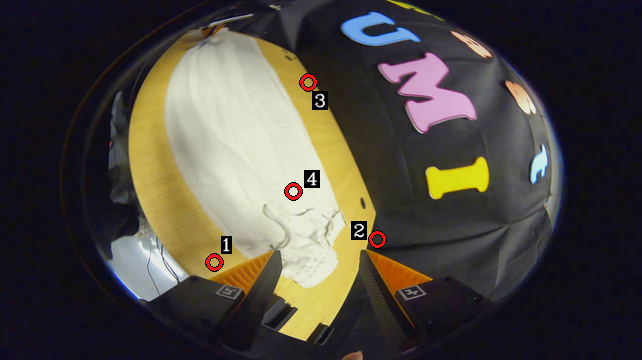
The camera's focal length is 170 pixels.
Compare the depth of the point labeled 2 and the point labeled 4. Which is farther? The point labeled 2
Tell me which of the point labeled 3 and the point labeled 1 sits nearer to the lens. The point labeled 1
